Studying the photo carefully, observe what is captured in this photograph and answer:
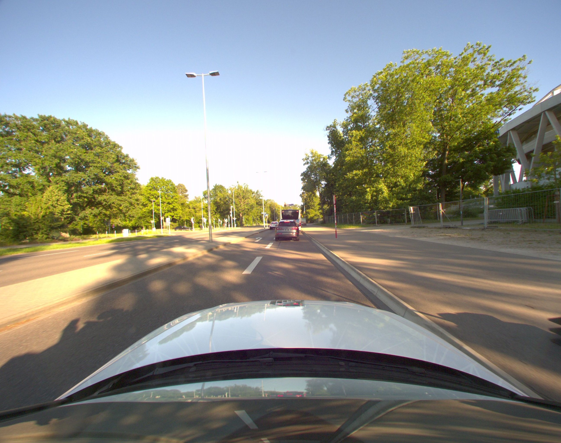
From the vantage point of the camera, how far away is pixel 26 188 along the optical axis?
105 feet

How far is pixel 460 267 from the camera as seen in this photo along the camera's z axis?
522 cm

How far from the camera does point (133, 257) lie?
343 inches

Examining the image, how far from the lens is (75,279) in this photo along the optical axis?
5.37 m

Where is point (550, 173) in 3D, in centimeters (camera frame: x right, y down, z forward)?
(1629, -284, 1285)

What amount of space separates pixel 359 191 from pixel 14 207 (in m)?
48.5

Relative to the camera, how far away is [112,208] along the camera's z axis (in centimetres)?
4449

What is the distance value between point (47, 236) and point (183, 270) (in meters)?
26.9

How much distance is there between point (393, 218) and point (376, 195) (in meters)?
4.28

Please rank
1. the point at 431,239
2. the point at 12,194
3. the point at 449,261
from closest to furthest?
the point at 449,261 < the point at 431,239 < the point at 12,194

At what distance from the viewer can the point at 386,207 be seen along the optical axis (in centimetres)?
2794

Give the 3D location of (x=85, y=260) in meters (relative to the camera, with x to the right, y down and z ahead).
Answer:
(-8.91, 1.77, 9.40)

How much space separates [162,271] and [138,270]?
656mm

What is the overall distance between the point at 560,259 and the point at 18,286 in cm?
1310

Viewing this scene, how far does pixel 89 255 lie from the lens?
1092 centimetres

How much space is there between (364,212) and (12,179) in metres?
49.8

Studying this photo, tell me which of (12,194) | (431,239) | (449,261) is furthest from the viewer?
(12,194)

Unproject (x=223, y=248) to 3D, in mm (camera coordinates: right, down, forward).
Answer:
(-3595, 1626, 12294)

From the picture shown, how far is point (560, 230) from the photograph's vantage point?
29.5 feet

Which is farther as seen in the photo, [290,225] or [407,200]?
[407,200]

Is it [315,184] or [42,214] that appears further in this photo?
[315,184]

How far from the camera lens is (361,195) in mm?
33930

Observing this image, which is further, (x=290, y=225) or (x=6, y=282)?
(x=290, y=225)
